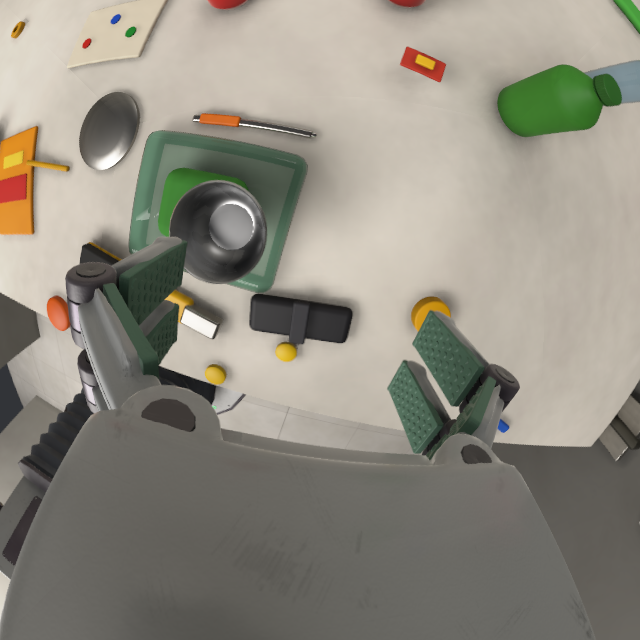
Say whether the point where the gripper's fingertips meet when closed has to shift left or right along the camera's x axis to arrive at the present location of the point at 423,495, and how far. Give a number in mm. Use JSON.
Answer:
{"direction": "right", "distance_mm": 24}

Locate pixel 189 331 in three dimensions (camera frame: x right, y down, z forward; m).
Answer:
(-0.202, 0.018, 0.410)

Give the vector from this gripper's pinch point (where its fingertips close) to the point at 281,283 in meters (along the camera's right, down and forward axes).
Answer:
(-0.043, -0.051, 0.249)

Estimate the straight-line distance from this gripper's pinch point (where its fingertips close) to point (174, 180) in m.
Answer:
0.266

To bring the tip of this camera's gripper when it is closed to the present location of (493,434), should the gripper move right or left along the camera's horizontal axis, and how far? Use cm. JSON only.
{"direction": "right", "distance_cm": 5.7}

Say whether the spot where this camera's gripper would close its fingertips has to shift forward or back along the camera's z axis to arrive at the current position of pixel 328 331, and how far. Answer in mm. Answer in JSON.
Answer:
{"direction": "forward", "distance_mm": 256}

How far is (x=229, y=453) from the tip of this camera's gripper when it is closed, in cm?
9.8

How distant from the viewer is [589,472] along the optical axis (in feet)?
2.039

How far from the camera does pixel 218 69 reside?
250mm

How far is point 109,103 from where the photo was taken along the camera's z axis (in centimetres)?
24.5

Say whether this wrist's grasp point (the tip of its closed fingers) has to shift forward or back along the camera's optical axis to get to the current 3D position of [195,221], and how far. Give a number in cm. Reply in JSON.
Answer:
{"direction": "forward", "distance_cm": 14.4}

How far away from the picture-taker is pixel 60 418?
1.494ft

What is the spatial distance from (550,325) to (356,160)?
436mm

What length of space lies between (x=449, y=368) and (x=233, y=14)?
18.59 inches

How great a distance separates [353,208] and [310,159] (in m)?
0.082

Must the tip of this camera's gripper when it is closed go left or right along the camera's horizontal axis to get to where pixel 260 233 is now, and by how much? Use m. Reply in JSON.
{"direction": "left", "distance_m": 0.053}

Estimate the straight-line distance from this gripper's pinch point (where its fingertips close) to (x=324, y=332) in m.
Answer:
0.257

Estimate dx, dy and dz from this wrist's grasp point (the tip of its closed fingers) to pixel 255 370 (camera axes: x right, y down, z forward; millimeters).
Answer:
(-93, 78, 309)

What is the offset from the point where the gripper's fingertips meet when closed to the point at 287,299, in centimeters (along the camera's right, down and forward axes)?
(-3.4, -2.9, 24.4)

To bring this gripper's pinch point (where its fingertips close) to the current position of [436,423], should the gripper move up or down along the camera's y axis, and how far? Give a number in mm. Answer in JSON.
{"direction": "down", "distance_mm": 40}
